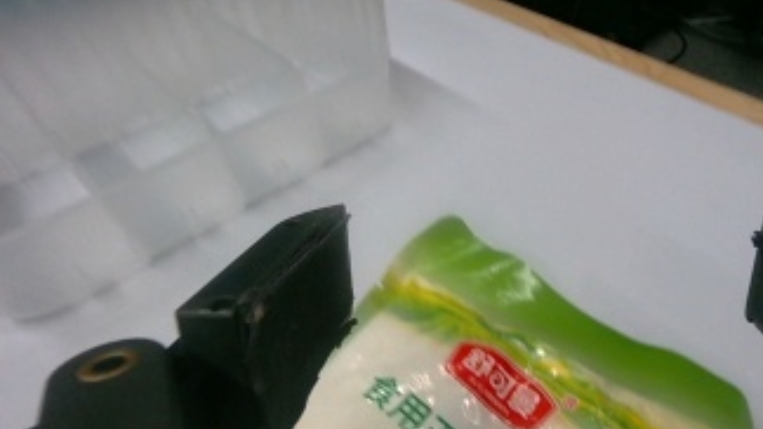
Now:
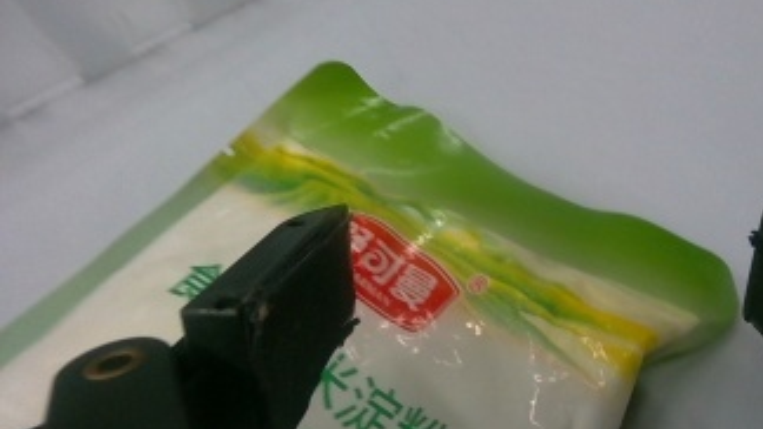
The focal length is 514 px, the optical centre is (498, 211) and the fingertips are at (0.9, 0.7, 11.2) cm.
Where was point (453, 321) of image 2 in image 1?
out of view
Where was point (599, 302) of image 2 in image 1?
[655, 422]
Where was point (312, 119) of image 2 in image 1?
[430, 257]
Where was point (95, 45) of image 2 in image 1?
[259, 182]
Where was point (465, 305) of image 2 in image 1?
[562, 418]
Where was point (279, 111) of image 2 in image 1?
[409, 252]
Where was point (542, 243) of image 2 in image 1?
[610, 371]
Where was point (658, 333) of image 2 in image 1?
out of view
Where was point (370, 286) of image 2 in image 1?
[494, 399]
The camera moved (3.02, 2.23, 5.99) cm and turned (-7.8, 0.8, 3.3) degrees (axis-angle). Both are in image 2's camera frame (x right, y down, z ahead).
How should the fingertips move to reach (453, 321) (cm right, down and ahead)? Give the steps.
In image 1: out of view, so can't triangulate
Depth by eye ≈ 11.8 cm
Right of the camera = (x - centre x) · depth / focal length = (453 - 498) · 11.8 / 514 = -1.0 cm
Down from the camera = (y - centre y) · depth / focal length = (321 - 211) · 11.8 / 514 = 2.5 cm
From the fingertips = (right, down, depth) - fingertips = (-1.0, 2.5, 11.8) - (0.9, 0.7, 11.2) = (-1.9, 1.8, 0.6) cm
Between the fingers? no
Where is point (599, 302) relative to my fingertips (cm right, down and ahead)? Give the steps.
In image 1: (655, 422)
Lens distortion: small
Without the rotation = (655, 422) rotated by (7.8, -0.8, -3.3) degrees = (650, 335)
Disparity in x = 650 - 599 = 51 px
Pixels from centre = 650 - 498 = 152 px
Depth = (focal length · move right - pixels from centre · move ahead) / disparity = (514 · 3.02 - 152 · 5.99) / 51 = (1552.28 - 910.48) / 51 = 641.8 / 51 = 12.6 cm
Right of the camera = (x - centre x) · depth / focal length = (599 - 498) · 12.6 / 514 = 2.5 cm
Down from the camera = (y - centre y) · depth / focal length = (302 - 211) · 12.6 / 514 = 2.2 cm
From the fingertips = (right, down, depth) - fingertips = (2.5, 2.2, 12.6) - (0.9, 0.7, 11.2) = (1.6, 1.5, 1.4) cm
Between the fingers? no
